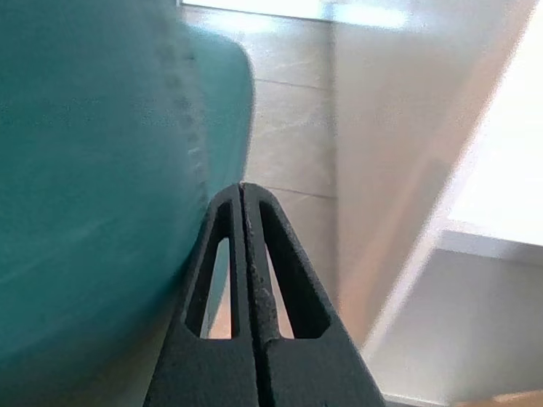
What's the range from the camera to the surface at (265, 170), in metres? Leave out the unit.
1.26
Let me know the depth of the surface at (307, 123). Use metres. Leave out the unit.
1.47
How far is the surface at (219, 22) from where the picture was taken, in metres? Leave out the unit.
2.02
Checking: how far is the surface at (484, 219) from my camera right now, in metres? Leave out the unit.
0.46
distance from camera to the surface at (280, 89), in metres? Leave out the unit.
1.62
